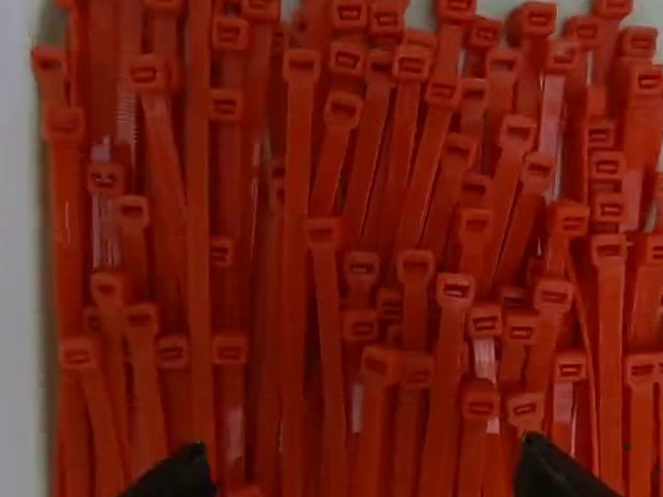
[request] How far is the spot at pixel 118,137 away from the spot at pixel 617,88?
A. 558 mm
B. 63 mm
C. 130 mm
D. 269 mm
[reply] C.
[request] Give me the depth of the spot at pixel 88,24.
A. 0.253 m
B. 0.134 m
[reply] B.
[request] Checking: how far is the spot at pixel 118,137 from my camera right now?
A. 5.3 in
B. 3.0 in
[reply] A.
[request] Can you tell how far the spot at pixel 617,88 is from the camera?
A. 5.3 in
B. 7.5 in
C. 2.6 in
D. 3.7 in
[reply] A.
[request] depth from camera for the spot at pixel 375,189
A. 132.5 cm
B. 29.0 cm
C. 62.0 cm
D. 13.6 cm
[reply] D.
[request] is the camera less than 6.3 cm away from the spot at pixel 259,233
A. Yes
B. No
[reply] B.
